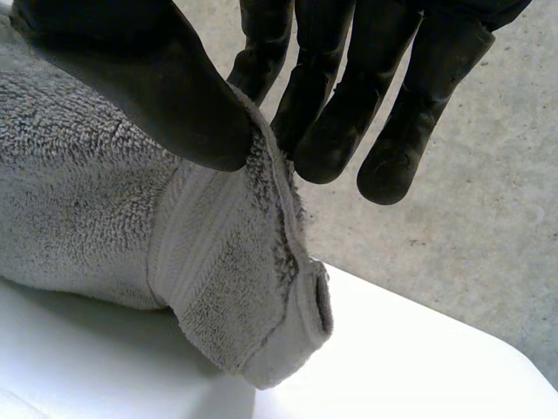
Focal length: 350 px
From the viewpoint of this photo, the spot at x=501, y=220 is 608mm away.
Seen from the camera, the spot at x=377, y=268 lies at a depth of 674mm.
The distance between the lens and the spot at x=343, y=280 is 632mm.
Seen from the camera, the spot at x=538, y=104 lies at a depth of 577mm.
